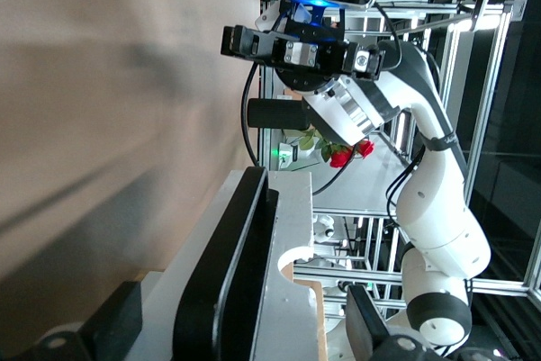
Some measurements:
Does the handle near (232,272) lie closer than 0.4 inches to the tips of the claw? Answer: No
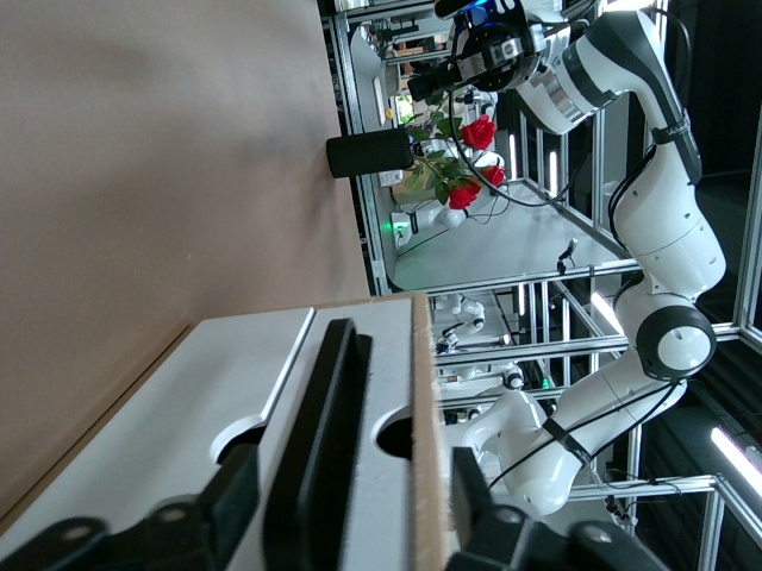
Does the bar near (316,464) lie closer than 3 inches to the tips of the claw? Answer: Yes
